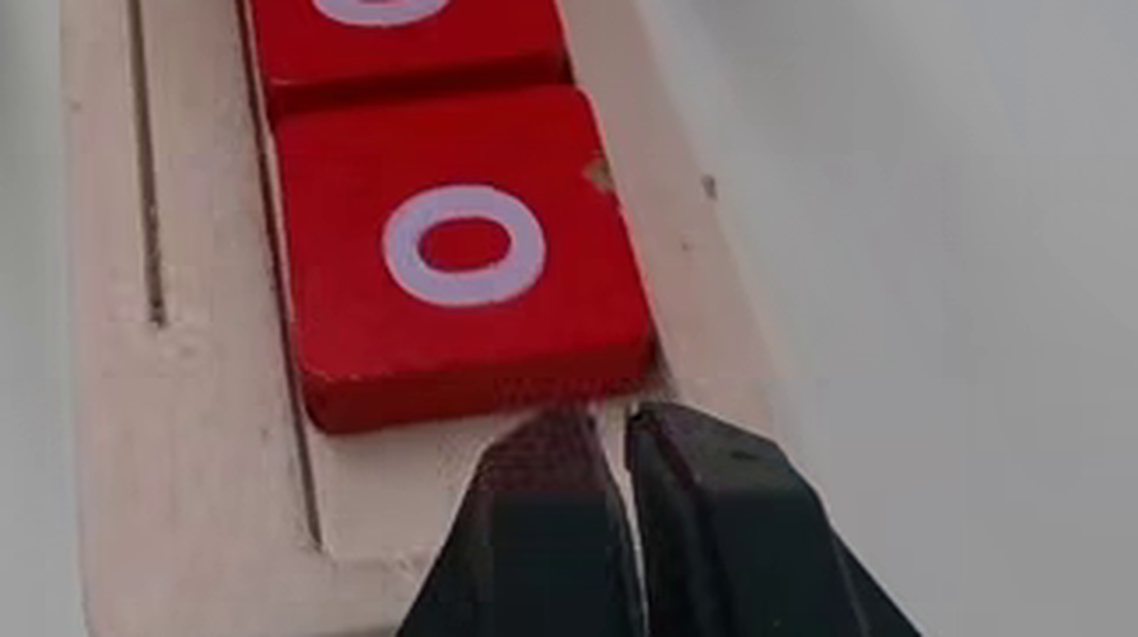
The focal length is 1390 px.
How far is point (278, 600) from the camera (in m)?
0.113
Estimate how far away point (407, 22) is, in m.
0.140
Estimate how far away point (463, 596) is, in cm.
7.4
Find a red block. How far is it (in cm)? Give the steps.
Location: (460, 253)
Endpoints: (289, 279), (625, 229)
Span in the image = √((625 − 289)² + (279 − 229)²) = 340 px
Physical span ≈ 3.1 cm
Distance = focal length × physical span / span in the image = 1390 × 3.1 / 340 = 12.7 cm
